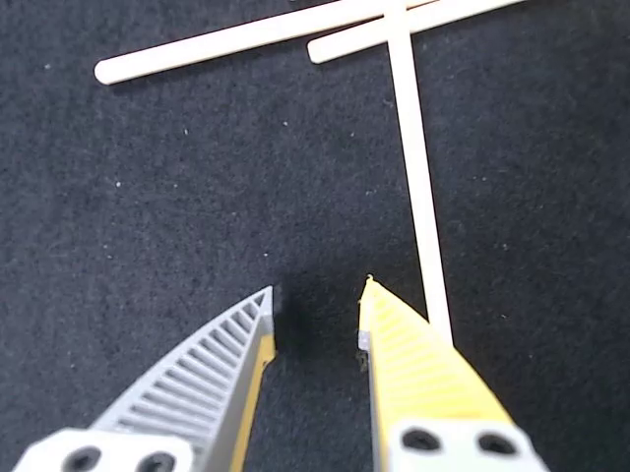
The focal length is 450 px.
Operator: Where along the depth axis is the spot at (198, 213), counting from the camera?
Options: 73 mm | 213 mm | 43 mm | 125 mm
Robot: 125 mm
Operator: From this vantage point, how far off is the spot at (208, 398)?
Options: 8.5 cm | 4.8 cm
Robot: 8.5 cm
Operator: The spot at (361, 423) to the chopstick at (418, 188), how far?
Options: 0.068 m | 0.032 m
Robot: 0.068 m
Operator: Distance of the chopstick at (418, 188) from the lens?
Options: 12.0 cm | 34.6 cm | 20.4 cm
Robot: 12.0 cm
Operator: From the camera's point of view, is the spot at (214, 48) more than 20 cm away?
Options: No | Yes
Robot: No
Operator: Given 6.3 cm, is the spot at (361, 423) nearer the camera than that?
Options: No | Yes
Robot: No
